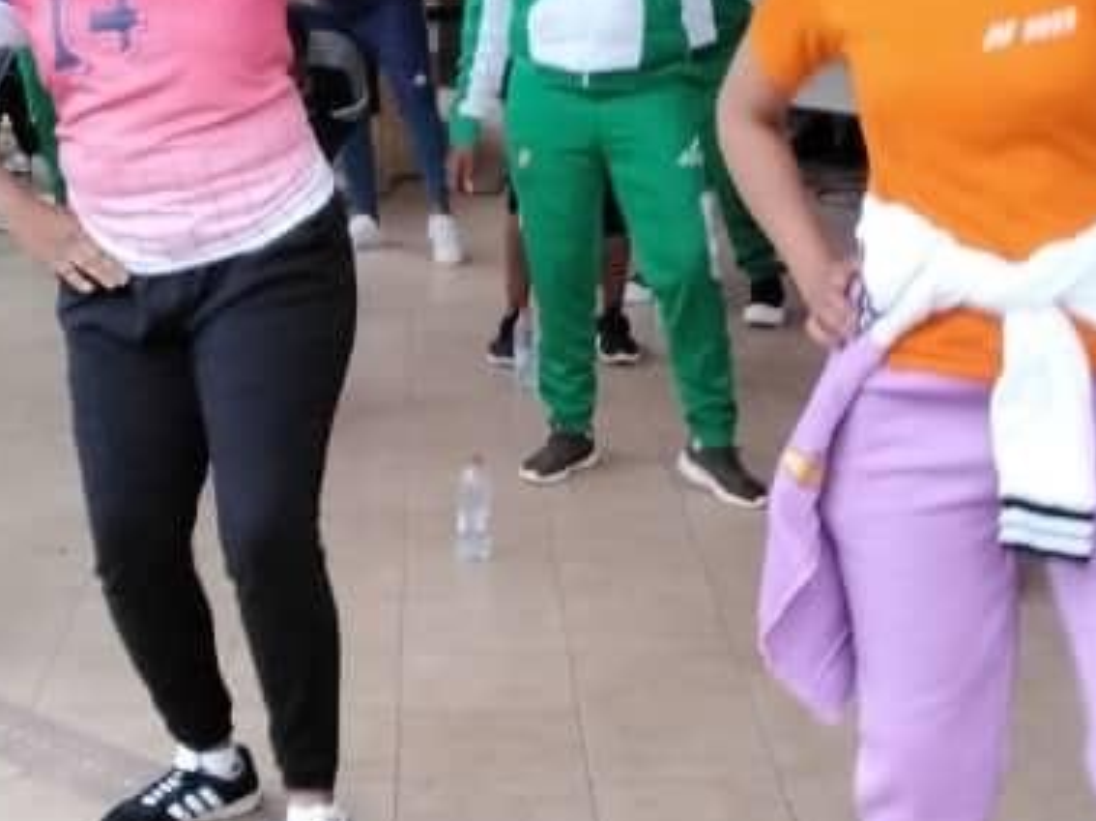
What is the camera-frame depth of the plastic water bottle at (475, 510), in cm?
602.3
